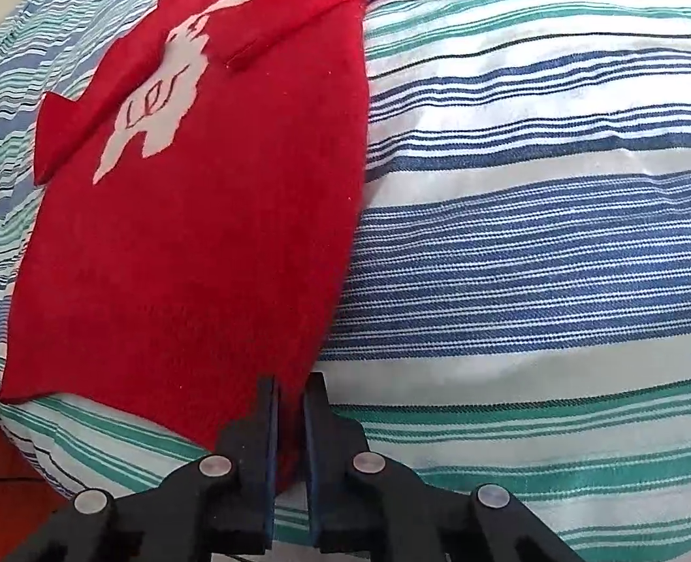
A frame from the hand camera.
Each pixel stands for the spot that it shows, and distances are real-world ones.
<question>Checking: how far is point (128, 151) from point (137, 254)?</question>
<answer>approximately 0.110 metres</answer>
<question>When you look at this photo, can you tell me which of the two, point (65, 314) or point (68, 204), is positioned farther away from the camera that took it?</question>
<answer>point (68, 204)</answer>
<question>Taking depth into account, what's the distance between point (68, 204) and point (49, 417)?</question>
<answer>approximately 0.189 metres</answer>
